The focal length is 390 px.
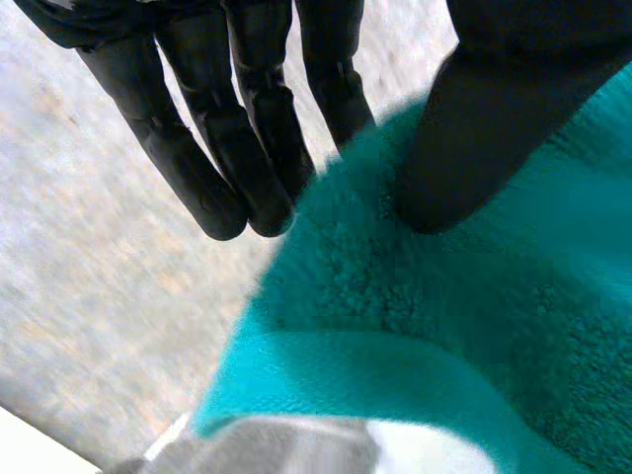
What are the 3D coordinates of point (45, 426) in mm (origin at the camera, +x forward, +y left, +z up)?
(523, 369, -253)

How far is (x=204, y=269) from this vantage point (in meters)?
0.549

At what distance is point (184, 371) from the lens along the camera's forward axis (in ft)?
1.854

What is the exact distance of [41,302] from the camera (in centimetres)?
49.5

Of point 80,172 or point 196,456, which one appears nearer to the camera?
point 196,456

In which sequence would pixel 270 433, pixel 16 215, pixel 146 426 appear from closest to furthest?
pixel 270 433, pixel 16 215, pixel 146 426

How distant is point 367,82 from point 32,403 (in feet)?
2.152

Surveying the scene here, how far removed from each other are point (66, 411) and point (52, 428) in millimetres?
29

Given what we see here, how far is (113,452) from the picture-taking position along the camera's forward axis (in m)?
0.557

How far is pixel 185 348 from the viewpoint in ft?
1.835

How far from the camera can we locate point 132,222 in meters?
0.511

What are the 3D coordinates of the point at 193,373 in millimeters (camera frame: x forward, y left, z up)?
(570, 183, -197)

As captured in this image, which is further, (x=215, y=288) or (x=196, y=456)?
(x=215, y=288)

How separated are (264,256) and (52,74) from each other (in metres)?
0.343

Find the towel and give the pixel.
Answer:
[443, 327]

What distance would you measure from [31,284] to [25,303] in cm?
2.6

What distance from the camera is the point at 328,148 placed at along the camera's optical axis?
0.589 metres

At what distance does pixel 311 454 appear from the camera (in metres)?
0.250
